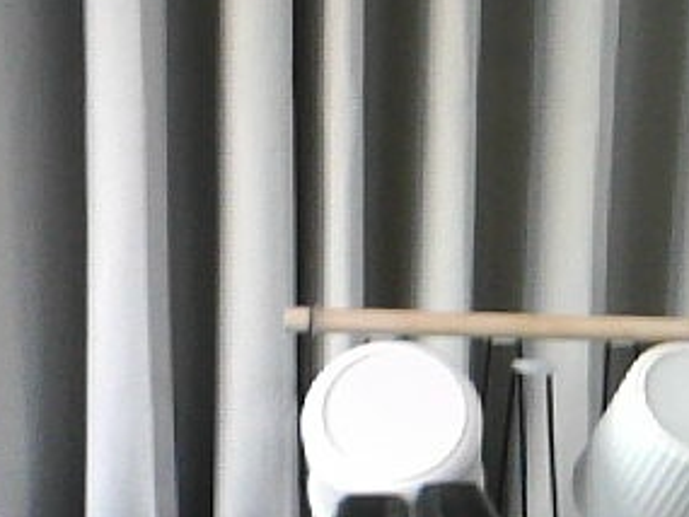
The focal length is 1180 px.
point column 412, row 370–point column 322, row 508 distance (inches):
3
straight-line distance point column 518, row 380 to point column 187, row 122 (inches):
11
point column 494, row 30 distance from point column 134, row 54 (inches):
9
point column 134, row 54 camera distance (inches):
28
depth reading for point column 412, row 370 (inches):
22
